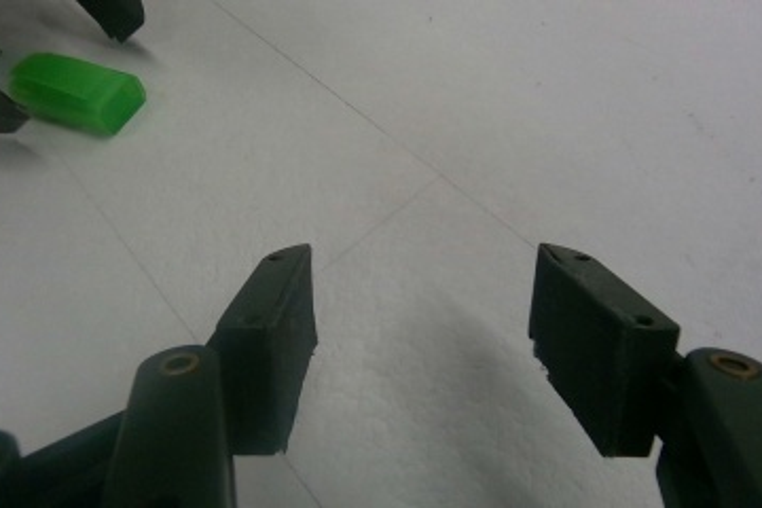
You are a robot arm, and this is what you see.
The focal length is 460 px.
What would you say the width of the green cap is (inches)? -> 0.9
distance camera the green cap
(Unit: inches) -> 6.2
